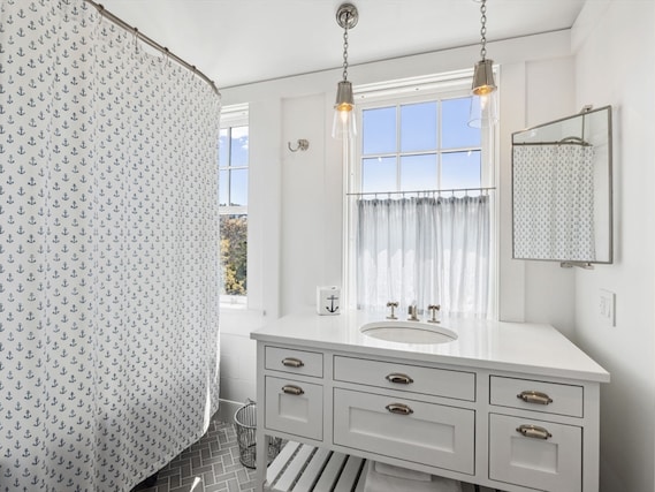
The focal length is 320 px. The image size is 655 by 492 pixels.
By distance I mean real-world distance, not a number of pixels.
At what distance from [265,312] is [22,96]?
63.0 inches

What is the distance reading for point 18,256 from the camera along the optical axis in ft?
3.54

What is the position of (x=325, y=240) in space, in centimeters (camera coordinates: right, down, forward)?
(-1, -4, 209)

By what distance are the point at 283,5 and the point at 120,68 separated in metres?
0.80

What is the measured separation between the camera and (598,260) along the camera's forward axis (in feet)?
4.28

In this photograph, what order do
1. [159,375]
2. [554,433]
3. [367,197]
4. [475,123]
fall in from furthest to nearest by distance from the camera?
[367,197] > [159,375] > [475,123] > [554,433]

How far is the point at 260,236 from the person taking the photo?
2284mm

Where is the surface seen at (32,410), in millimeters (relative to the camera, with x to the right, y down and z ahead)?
(-1011, 565, 1117)

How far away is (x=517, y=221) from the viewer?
1.65m

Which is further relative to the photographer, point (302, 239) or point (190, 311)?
point (302, 239)

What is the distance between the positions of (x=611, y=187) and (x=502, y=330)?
756 mm

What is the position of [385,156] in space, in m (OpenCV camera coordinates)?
(0.36, -0.56, 2.01)

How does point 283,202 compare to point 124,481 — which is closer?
point 124,481

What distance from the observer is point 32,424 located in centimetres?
112

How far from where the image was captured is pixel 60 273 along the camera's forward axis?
1.21 metres

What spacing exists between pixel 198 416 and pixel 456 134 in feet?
7.30

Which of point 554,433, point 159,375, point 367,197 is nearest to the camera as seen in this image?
point 554,433

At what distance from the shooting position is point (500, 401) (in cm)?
116

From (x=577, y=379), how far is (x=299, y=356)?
3.41 ft

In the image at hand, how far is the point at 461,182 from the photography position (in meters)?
1.85

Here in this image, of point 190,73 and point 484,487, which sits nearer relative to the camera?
point 484,487

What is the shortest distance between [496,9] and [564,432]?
1.79 meters

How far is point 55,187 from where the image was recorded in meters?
1.19
